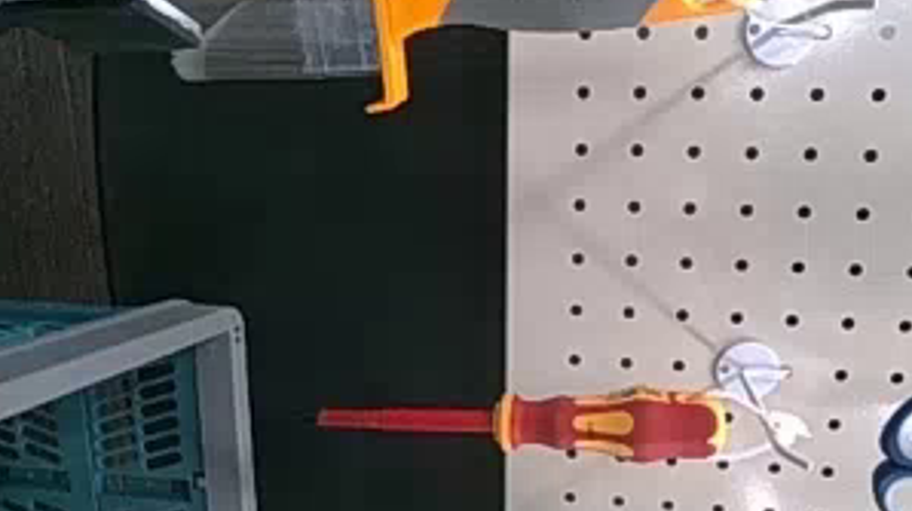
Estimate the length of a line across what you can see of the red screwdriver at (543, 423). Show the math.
Real span ≈ 18.3 cm
Edges: (319, 423), (726, 423)
Apparent span = 726 − 319 = 407 px
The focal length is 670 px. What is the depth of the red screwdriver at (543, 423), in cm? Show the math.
Depth = focal length × real span ÷ apparent span = 670 × 18.3 ÷ 407 = 30.1 cm
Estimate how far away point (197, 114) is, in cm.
38.0
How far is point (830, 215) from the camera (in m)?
0.34
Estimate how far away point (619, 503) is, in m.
0.39
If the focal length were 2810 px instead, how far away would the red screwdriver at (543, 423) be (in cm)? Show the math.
Depth = focal length × real span ÷ apparent span = 2810 × 18.3 ÷ 407 = 126.3 cm
